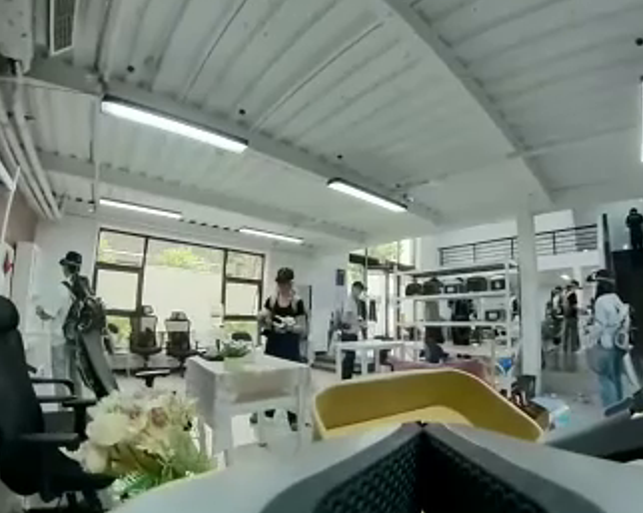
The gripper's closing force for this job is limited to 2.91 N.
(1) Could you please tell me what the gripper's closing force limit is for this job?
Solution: The gripper's closing force limit is 2.91 N.
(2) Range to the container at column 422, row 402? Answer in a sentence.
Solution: That's 0.24 m.
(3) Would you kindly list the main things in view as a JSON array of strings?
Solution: ["people", "office chairs", "flowers", "table with a pale cover", "yellow bin-like object", "shelving unit", "windows", "ceiling lights", "railing", "pillar"]
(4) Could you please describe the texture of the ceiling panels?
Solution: The ceiling panels have a ribbed, corrugated texture with long parallel ridges.
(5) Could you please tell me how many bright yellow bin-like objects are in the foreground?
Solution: There is one bright yellow bin-like object in the foreground.
